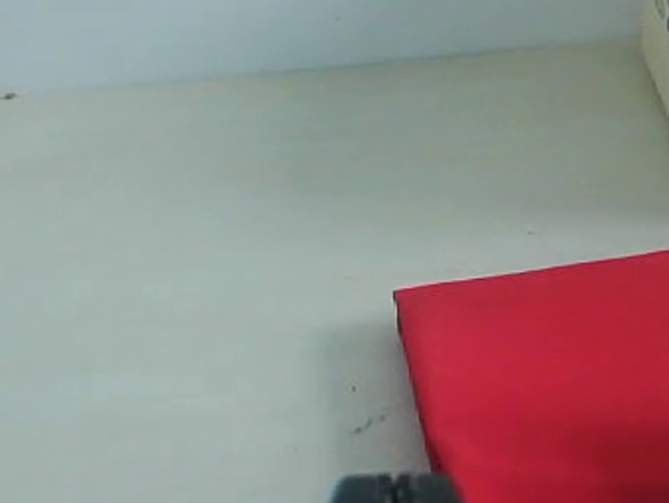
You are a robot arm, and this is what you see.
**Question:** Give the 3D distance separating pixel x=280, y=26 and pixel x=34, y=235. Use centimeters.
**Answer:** 22.8

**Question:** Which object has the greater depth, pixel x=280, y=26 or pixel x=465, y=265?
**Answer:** pixel x=280, y=26

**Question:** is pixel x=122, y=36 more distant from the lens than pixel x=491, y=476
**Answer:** Yes.

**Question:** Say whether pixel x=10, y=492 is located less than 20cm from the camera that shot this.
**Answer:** No.

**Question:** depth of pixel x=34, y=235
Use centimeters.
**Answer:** 53.7

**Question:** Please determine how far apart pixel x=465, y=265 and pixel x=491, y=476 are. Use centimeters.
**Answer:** 14.8

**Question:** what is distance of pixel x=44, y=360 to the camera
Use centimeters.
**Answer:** 44.2

